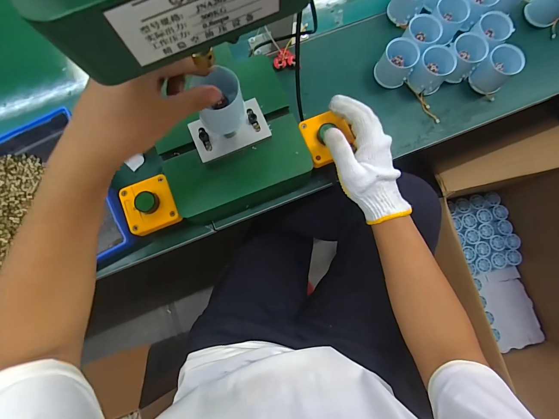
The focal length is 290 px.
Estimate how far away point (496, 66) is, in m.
0.44
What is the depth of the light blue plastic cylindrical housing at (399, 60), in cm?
46.7
